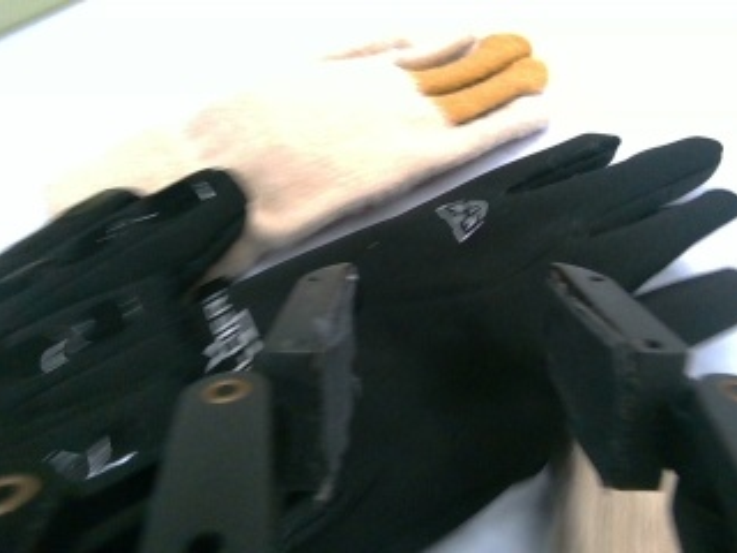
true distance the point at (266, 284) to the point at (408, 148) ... 74 millimeters
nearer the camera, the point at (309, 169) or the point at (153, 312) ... The point at (153, 312)
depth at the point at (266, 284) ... 145 millimeters
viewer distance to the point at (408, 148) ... 180 millimeters
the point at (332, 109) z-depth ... 182 millimeters
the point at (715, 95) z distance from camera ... 219 millimeters
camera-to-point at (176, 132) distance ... 187 millimeters
